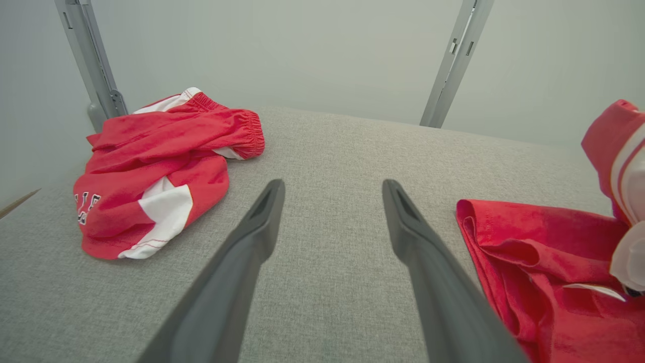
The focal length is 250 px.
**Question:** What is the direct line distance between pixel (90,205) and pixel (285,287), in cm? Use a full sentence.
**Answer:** Pixel (285,287) lies at a distance from pixel (90,205) of about 16.9 centimeters.

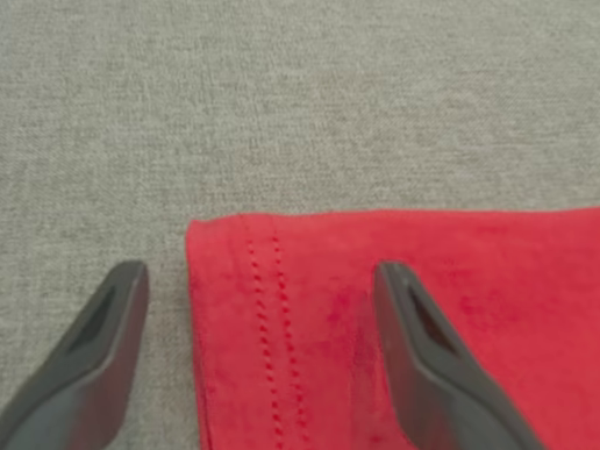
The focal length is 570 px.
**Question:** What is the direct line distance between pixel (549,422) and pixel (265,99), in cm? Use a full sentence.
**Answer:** Pixel (265,99) lies at a distance from pixel (549,422) of about 10.7 centimeters.

